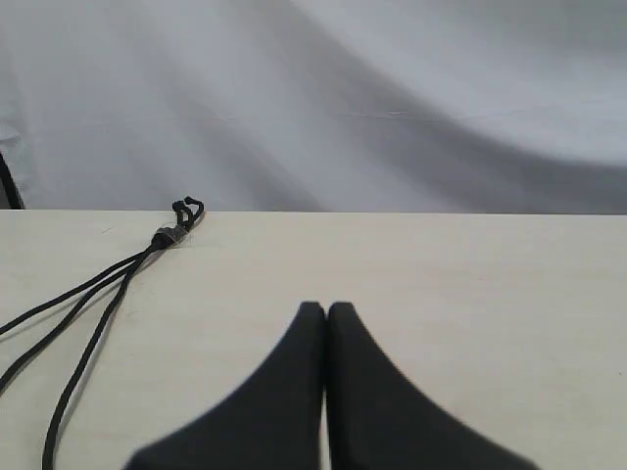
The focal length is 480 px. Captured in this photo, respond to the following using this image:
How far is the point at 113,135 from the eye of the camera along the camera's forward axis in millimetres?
1125

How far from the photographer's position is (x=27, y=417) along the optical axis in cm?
38.7

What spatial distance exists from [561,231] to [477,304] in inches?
8.44

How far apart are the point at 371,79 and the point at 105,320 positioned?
65.8cm

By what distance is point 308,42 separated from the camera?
0.935 metres

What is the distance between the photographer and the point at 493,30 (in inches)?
33.15

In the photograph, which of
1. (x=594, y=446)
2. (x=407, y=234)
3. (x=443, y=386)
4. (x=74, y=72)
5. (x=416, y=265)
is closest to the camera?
(x=594, y=446)

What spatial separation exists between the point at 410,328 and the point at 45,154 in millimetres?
1073

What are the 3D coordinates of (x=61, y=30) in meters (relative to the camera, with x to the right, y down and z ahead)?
(-0.537, -0.397, 1.042)

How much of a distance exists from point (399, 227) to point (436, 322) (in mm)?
215

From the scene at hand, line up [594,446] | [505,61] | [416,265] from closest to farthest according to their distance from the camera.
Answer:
[594,446], [416,265], [505,61]

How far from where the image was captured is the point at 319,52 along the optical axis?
93.7 centimetres

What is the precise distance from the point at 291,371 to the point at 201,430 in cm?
2.2

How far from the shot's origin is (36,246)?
0.679 metres

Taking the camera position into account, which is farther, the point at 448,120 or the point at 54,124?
the point at 54,124

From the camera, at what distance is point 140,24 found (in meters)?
1.000

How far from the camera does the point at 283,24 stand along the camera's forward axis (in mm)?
932

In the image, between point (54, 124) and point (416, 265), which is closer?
point (416, 265)

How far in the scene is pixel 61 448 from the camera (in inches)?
14.06

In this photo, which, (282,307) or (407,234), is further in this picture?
(407,234)

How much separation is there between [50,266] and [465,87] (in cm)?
73.5

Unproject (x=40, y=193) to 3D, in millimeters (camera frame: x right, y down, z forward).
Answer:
(-691, -58, 1240)

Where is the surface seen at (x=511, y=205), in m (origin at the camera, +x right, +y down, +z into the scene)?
(0.395, -0.022, 0.961)
